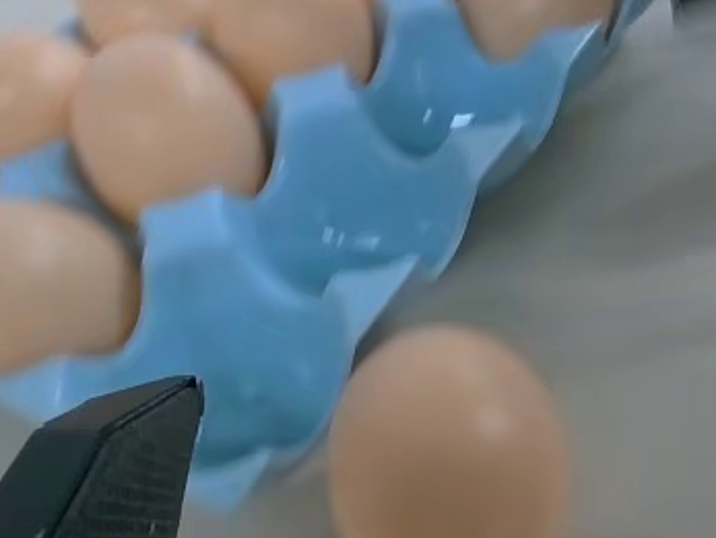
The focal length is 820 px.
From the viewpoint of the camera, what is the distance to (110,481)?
2.87 inches

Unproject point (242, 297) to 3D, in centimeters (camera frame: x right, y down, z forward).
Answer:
(-2.3, 0.6, 16.8)

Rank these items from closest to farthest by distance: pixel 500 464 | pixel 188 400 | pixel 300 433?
pixel 188 400 → pixel 500 464 → pixel 300 433

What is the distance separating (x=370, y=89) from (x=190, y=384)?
4.87 inches

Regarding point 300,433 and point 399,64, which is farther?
point 399,64

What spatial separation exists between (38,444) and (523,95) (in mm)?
167

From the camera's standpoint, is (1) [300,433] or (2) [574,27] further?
(2) [574,27]

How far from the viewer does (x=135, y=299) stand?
0.17 meters

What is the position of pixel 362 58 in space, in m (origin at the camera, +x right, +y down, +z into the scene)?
(0.001, -0.052, 0.212)

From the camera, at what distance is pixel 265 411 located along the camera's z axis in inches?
6.27

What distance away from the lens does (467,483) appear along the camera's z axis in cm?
12.0

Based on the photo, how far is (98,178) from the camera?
0.19 m

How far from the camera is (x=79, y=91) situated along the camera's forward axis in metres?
0.19

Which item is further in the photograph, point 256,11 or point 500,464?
point 256,11

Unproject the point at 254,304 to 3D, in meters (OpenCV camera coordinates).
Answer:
(-0.021, 0.007, 0.168)

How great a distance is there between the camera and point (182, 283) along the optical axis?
16.6cm

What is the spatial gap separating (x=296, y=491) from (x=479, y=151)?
0.273 ft

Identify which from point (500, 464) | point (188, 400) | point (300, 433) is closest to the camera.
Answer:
point (188, 400)

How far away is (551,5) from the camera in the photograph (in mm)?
221

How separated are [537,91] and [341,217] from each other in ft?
0.21

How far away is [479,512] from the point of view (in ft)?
0.39

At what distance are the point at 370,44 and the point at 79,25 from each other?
0.09 meters
